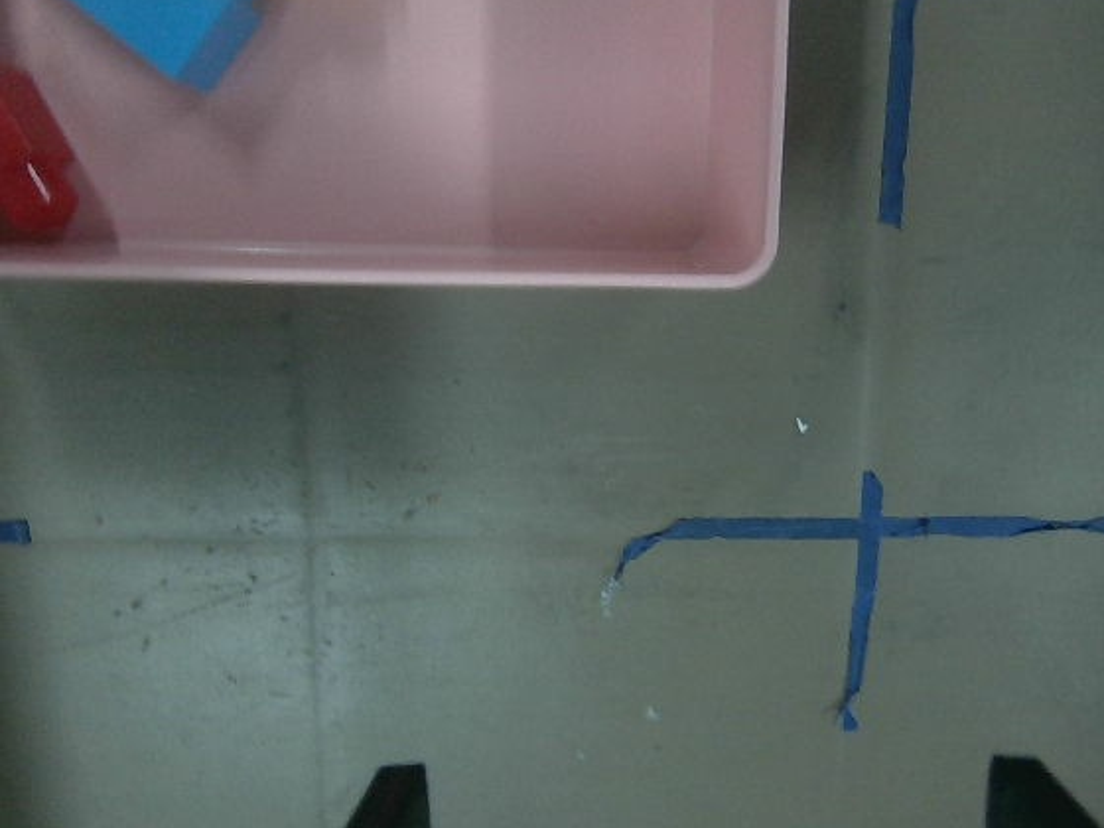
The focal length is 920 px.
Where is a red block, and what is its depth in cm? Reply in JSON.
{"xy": [36, 194], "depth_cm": 34.9}
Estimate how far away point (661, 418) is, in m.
0.401
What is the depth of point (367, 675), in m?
0.420
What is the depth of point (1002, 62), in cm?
37.6
